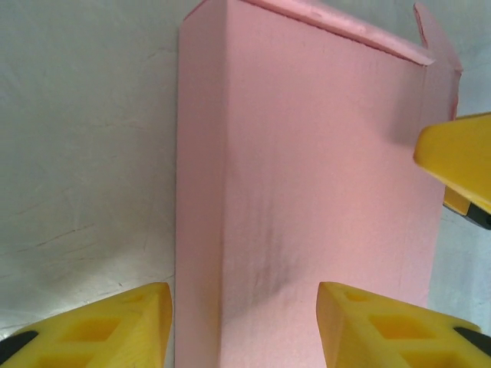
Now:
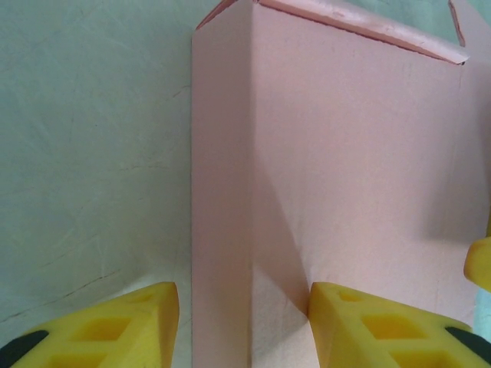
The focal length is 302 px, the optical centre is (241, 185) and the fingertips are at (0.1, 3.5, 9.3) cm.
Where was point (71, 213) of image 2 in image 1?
[43, 166]
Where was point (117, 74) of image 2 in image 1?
[90, 31]
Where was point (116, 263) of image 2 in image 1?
[89, 217]
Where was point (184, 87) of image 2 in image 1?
[159, 49]
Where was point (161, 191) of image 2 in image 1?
[136, 151]
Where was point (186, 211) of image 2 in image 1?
[162, 173]
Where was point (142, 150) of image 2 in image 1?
[116, 109]
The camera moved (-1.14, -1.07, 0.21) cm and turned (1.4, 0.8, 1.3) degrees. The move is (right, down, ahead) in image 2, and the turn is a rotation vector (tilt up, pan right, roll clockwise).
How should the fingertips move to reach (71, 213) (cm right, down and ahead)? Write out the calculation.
Same point in image 1: (43, 166)
Lens distortion: small
With the camera's turn undone = (43, 166) rotated by (-1.4, -0.8, -1.3) degrees = (37, 178)
Shift in y = 178 - 213 = -35 px
Pixels from centre = 178 - 185 = -7 px
Depth = (focal length * move down - pixels from centre * move ahead) / shift = (302 * (-1.07) - (-7) * 0.21) / (-35) = (-323.14 - (-1.47)) / (-35) = -321.67 / (-35) = 9.2 cm
Right of the camera = (x - centre x) * depth / focal length = (71 - 241) * 9.2 / 302 = -5.2 cm
Down from the camera = (y - centre y) * depth / focal length = (213 - 185) * 9.2 / 302 = 0.9 cm
Offset = (right, down, depth) - fingertips = (-5.2, 0.9, 9.2) - (0.1, 3.5, 9.3) = (-5.3, -2.6, -0.1) cm
Between the fingers? no
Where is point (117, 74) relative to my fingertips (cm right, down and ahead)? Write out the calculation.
Same point in image 1: (90, 31)
Lens distortion: small
With the camera's turn undone = (90, 31) rotated by (-1.4, -0.8, -1.3) degrees = (83, 43)
Shift in x = 83 - 117 = -34 px
Pixels from centre = 83 - 241 = -158 px
Depth = (focal length * move right - pixels from centre * move ahead) / shift = (302 * (-1.14) - (-158) * 0.21) / (-34) = (-344.28 - (-33.18)) / (-34) = -311.1 / (-34) = 9.2 cm
Right of the camera = (x - centre x) * depth / focal length = (117 - 241) * 9.2 / 302 = -3.8 cm
Down from the camera = (y - centre y) * depth / focal length = (74 - 185) * 9.2 / 302 = -3.4 cm
Offset = (right, down, depth) - fingertips = (-3.8, -3.4, 9.2) - (0.1, 3.5, 9.3) = (-3.9, -6.9, -0.1) cm
Between the fingers? no
